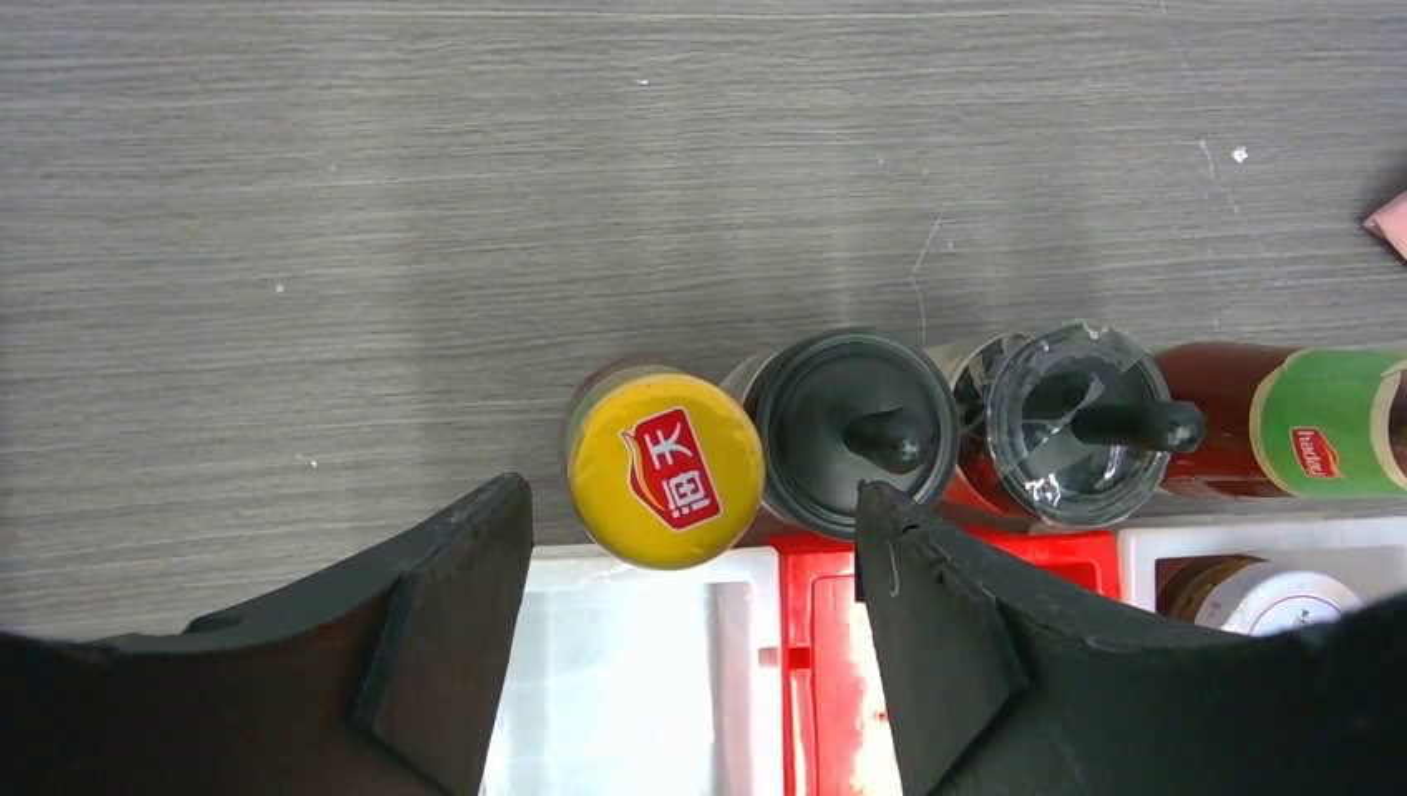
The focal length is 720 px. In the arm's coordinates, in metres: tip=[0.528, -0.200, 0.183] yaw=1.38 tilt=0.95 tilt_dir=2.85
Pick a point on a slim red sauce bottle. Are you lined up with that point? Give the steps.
Slim red sauce bottle: pixel (1301, 405)
Where the gripper would land if lowered vertically: (691, 488)
Gap right in the picture ≈ 0.163 m
Gap up in the picture ≈ 0.019 m
Picture right, in the arm's axes = (cos(yaw), sin(yaw)) = (cos(1.38), sin(1.38)) = (0.190, 0.982)
Picture up, in the arm's axes = (-sin(yaw), cos(yaw)) = (-0.982, 0.190)
Move = gap right · picture right + gap up · picture up = 0.163 · (0.190, 0.982) + 0.019 · (-0.982, 0.190) = (0.012, 0.164) m
New position = tip + move = (0.528, -0.200) + (0.012, 0.164) = (0.540, -0.036) m
Length of the move = √(0.012² + 0.164²) = 0.164 m
Lined up (within 0.02 m)? 0.164 ≥ 0.02, so no
